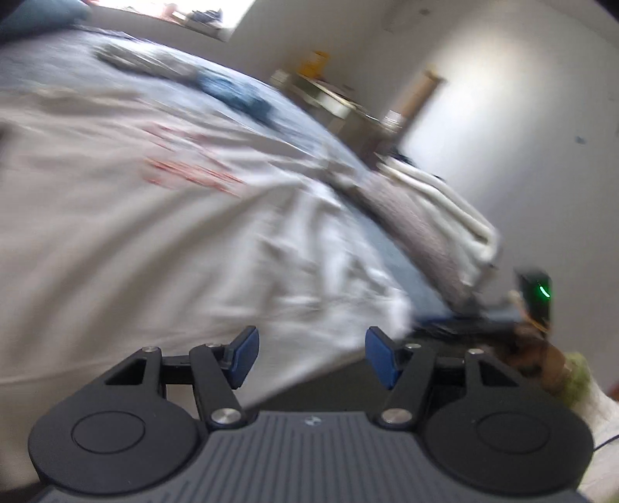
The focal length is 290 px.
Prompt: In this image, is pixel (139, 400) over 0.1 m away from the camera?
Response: No

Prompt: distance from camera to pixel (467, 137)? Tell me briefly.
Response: Maybe 1.70 m.

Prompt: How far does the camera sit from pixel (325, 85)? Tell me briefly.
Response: The depth is 2.09 m.

